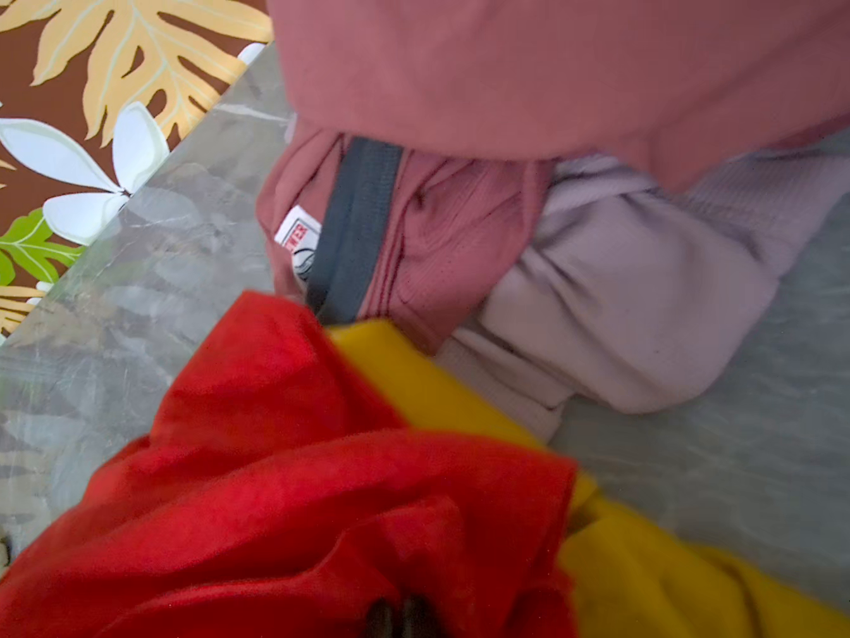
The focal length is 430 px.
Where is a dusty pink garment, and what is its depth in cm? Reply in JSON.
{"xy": [633, 296], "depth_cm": 13.5}
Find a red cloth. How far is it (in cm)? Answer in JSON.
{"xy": [195, 536], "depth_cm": 9.6}
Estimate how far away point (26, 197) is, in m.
0.463
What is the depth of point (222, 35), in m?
0.352
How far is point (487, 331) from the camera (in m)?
0.163
